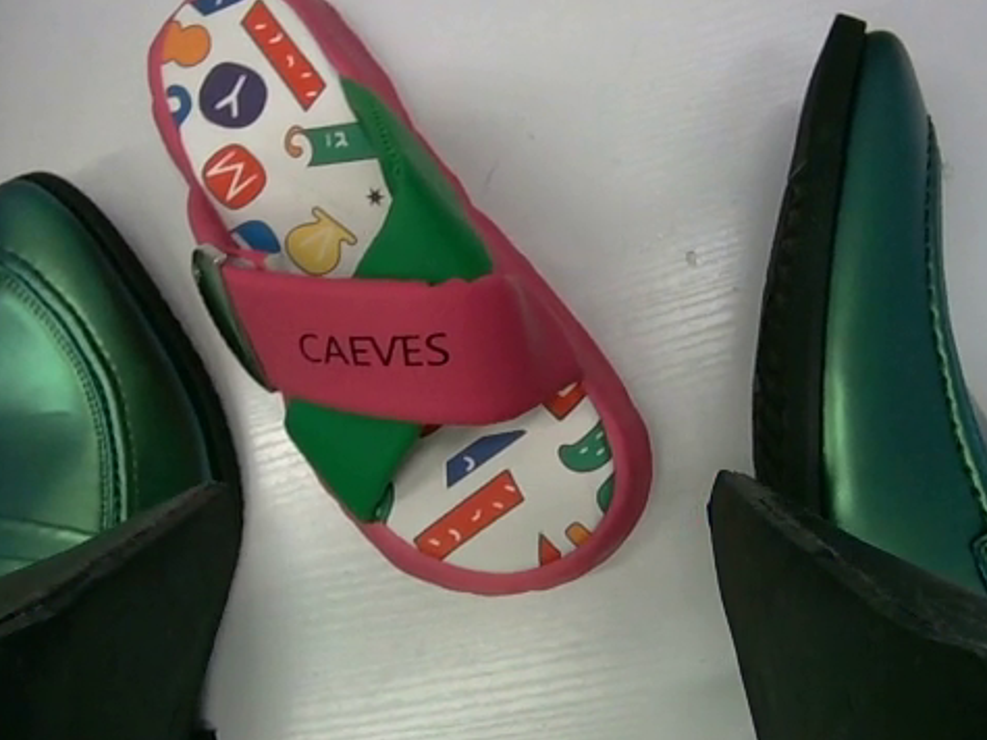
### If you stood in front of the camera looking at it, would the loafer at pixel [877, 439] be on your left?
Yes.

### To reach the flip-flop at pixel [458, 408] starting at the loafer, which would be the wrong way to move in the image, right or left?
Right.

